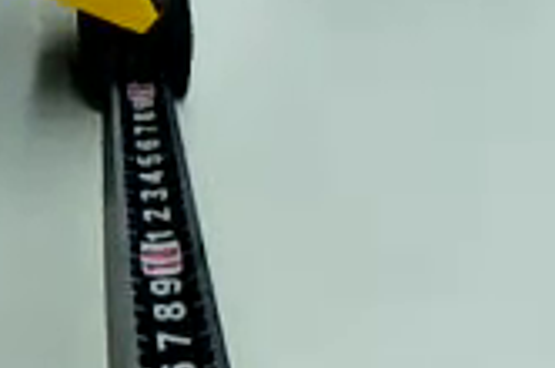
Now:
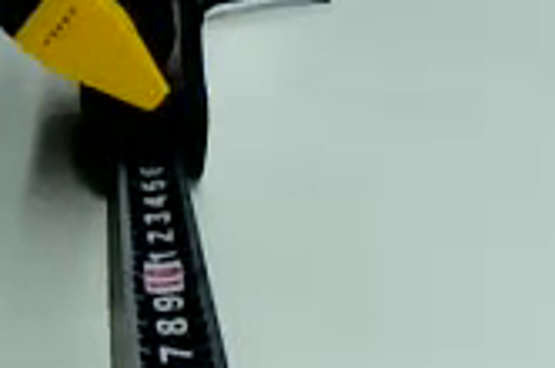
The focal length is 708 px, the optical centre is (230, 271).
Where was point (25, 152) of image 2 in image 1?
[25, 78]
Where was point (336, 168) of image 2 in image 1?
[307, 90]
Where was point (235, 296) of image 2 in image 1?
[213, 190]
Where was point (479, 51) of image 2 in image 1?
out of view
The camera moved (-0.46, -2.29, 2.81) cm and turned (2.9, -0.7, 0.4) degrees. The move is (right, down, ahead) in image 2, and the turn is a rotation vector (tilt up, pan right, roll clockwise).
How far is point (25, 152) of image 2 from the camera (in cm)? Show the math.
Match in image 1: (25, 78)
Lens distortion: too large to triangulate
Estimated depth ≈ 28.3 cm
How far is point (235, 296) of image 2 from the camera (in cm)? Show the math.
Match in image 1: (213, 190)
Lens distortion: small
Corrected for the turn = (213, 190) rotated by (-2.9, 0.7, -0.4) degrees = (221, 226)
Disparity in y = 226 - 296 = -70 px
Pixels from centre = 226 - 271 = -45 px
Depth = (focal length · move down - pixels from centre · move ahead) / disparity = (708 · (-2.29) - (-45) · 2.81) / (-70) = (-1621.32 - (-126.45)) / (-70) = -1494.87 / (-70) = 21.4 cm
